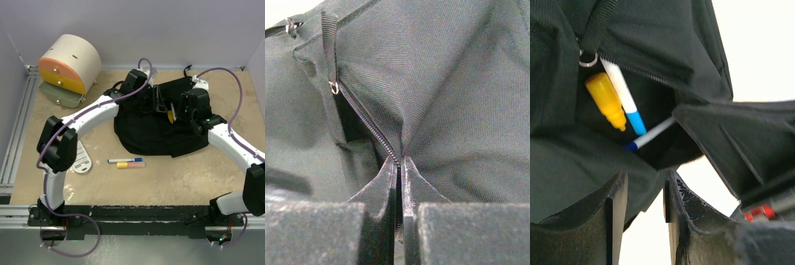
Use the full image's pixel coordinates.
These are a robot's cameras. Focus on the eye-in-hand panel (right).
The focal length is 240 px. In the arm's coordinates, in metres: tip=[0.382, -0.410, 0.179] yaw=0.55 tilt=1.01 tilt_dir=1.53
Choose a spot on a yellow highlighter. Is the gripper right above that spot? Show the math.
Yellow highlighter: at (606, 99)
Where the gripper would land: (592, 160)
Offset right in the image: about 0.011 m
Offset up in the image: about 0.052 m
Image right, in the arm's axes = (cos(yaw), sin(yaw)) = (cos(0.55), sin(0.55)) = (0.853, 0.523)
Image up, in the arm's axes = (-sin(yaw), cos(yaw)) = (-0.523, 0.853)
Move = offset right * image right + offset up * image up = 0.011 * (0.853, 0.523) + 0.052 * (-0.523, 0.853) = (-0.018, 0.050) m
New position = tip + move = (0.382, -0.410) + (-0.018, 0.050) = (0.364, -0.360) m
Length of the move = sqrt((-0.018)^2 + 0.050^2) = 0.053 m
Lined up (within 0.02 m)? 0.053 >= 0.02, so no
